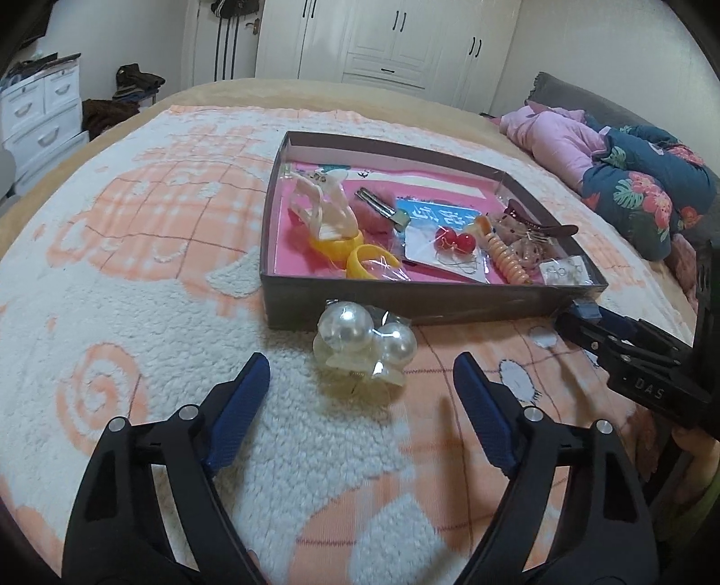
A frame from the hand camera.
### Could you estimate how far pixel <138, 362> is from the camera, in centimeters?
10.2

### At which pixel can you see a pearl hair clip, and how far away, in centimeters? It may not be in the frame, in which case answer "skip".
<365, 347>, 11.1 cm

